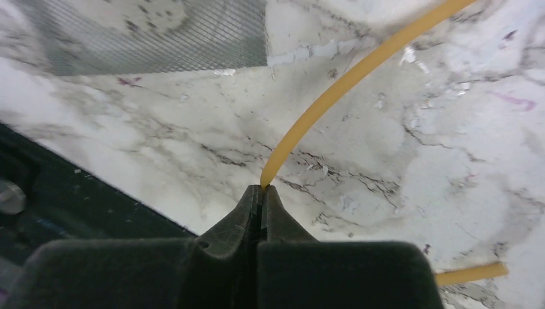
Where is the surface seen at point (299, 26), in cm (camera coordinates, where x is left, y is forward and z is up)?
(-1.3, 13.9, 6.5)

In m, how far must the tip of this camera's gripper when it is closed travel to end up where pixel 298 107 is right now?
0.050

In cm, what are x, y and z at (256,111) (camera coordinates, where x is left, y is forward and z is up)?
(1.0, 16.1, 2.6)

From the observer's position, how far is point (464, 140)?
0.156 meters

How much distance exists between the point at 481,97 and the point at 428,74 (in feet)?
0.102

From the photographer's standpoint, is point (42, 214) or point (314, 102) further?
point (42, 214)

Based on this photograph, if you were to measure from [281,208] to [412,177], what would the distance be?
0.103 m

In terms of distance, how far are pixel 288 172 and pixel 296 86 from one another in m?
0.054

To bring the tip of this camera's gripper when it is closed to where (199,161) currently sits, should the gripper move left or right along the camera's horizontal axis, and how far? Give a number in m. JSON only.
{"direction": "left", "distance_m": 0.042}

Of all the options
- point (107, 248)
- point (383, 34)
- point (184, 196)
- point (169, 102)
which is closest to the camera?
point (107, 248)

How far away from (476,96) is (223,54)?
0.445 ft

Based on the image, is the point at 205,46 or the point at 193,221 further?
the point at 193,221

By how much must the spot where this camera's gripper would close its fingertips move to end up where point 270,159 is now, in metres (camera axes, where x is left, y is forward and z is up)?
(-0.003, 0.019, 0.017)

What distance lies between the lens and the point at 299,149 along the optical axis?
16.8 cm

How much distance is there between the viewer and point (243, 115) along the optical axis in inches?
6.39

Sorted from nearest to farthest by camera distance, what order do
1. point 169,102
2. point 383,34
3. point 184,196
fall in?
1. point 383,34
2. point 169,102
3. point 184,196

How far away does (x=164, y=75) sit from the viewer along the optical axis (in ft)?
0.513

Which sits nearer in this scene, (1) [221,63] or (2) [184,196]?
(1) [221,63]

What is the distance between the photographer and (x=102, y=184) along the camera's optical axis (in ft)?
0.639

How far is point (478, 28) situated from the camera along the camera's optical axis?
132mm

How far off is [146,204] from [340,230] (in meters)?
0.138

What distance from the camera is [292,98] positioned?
15.5cm

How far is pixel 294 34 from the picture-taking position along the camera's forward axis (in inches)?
5.55

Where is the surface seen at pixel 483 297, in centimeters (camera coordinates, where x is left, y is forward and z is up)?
(-15.6, 20.5, -10.5)

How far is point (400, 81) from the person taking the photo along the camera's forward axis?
0.146 m

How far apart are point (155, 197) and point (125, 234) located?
0.046 m

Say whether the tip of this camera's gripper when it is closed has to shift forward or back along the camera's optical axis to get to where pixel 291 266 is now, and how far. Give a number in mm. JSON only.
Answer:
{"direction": "back", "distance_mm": 118}
